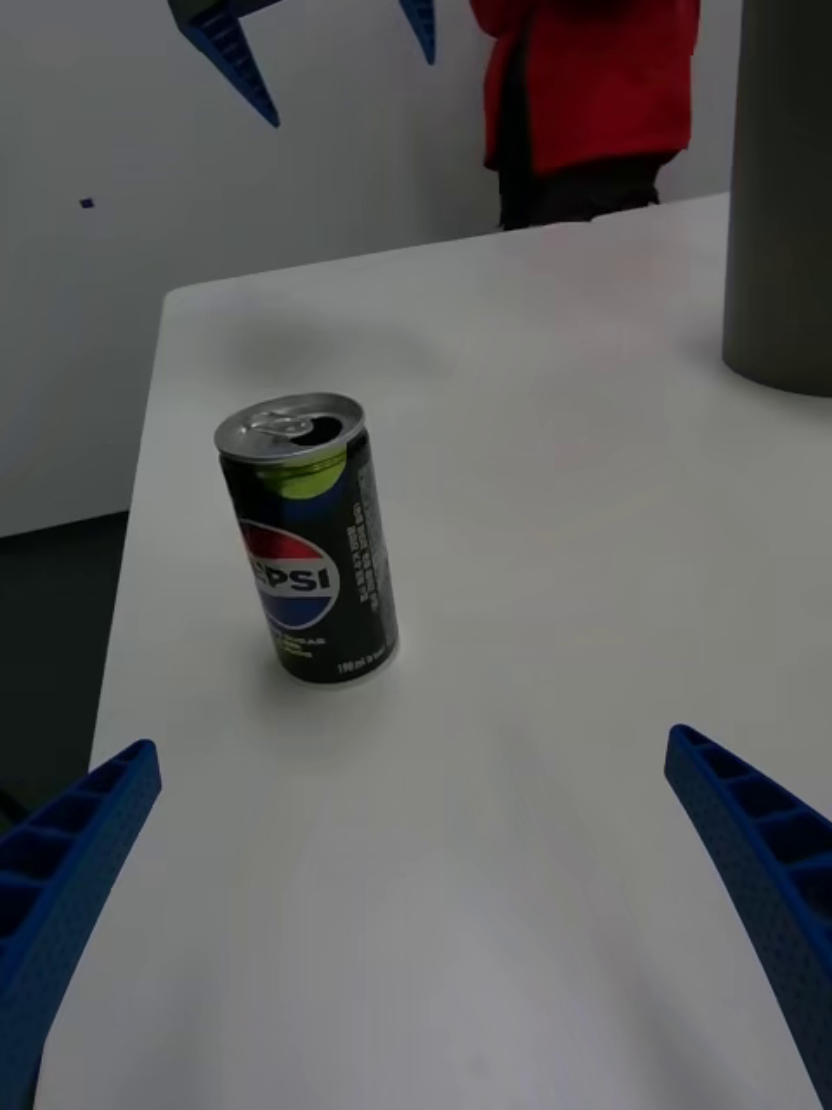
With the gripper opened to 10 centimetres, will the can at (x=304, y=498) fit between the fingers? Yep
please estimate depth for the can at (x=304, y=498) About 0.221 metres
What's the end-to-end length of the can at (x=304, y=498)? About 0.110 metres
